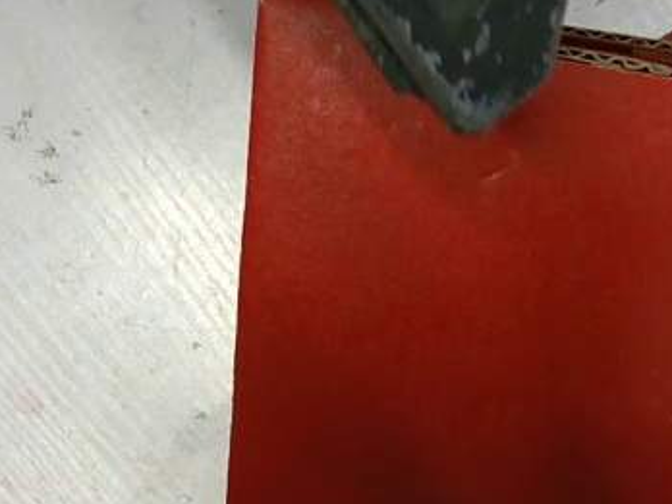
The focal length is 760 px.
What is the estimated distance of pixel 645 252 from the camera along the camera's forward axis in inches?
3.64

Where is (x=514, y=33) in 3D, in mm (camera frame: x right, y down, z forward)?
(18, -22, 77)

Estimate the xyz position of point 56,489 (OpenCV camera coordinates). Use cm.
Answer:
(-7.8, 6.8, 22.3)

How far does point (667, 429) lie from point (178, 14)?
0.569 ft

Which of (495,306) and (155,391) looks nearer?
(495,306)

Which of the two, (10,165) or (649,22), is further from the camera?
(10,165)

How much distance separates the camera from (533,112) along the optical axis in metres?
0.09

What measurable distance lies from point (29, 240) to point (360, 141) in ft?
0.51

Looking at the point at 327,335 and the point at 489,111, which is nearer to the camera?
the point at 489,111

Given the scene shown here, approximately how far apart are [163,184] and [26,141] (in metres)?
0.04

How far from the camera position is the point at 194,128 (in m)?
0.22

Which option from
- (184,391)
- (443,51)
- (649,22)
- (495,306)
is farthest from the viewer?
(184,391)

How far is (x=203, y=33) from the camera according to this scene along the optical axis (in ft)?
0.71

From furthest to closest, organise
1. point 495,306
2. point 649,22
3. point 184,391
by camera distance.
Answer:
1. point 184,391
2. point 649,22
3. point 495,306

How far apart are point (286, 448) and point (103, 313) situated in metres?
0.13

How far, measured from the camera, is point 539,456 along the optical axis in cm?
10.0

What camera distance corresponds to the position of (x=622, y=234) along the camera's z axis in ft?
0.30

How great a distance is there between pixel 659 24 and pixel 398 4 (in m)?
0.15

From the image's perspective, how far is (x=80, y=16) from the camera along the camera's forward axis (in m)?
0.22

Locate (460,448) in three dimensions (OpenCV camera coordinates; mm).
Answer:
(17, 27, 101)

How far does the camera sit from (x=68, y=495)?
0.22 meters

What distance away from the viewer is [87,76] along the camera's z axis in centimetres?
22.2
